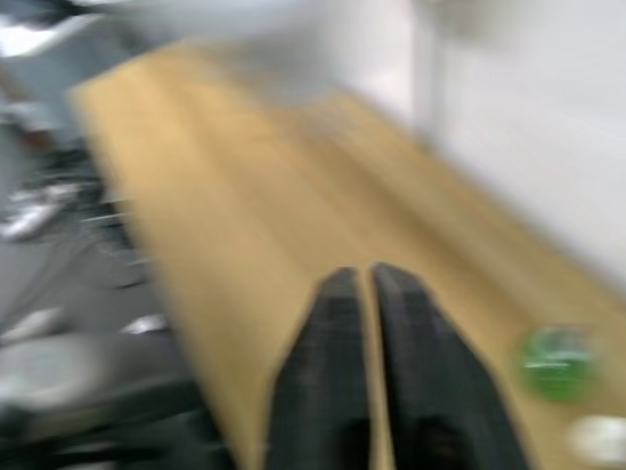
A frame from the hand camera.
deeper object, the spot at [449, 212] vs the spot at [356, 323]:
the spot at [449, 212]
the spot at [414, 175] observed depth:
45.2 centimeters
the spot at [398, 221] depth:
42.0 centimeters
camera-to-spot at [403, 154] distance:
47.1 centimeters
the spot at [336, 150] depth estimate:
49.4 centimeters
